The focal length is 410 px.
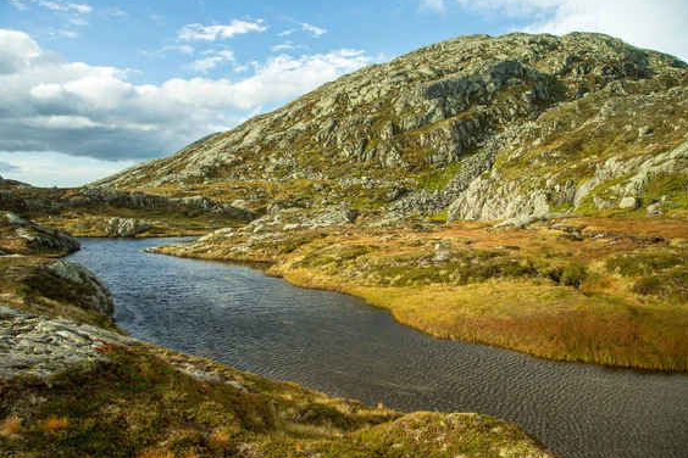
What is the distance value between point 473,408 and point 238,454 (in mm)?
21805

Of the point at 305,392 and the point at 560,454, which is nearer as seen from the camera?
the point at 560,454

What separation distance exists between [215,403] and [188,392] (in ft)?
4.60

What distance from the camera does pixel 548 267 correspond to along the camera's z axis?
66245 millimetres

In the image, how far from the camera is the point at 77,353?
19.6 meters

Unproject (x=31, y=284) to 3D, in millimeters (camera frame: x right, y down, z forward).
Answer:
(-35393, 6318, 45567)

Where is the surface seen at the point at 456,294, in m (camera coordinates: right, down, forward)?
(16.57, 9.64, 60.36)

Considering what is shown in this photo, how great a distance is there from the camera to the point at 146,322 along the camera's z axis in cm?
5474

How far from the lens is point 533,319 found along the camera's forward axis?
48309mm

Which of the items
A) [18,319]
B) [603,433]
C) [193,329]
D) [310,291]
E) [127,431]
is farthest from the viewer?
[310,291]

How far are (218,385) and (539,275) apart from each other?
55132 mm

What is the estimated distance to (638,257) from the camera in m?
61.8

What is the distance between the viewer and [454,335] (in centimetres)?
4792

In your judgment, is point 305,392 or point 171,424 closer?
point 171,424

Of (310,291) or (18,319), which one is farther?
(310,291)

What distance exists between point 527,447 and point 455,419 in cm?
339

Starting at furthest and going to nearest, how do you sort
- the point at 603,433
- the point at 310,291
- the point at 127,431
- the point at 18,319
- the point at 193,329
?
the point at 310,291
the point at 193,329
the point at 603,433
the point at 18,319
the point at 127,431

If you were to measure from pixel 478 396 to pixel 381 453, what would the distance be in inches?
726

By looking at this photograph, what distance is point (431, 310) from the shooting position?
55.3m

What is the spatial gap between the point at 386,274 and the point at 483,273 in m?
17.1

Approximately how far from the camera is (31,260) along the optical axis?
174ft

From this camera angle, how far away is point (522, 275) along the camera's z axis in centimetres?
6516

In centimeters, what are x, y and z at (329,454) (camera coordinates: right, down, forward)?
(-54, 866, 1562)
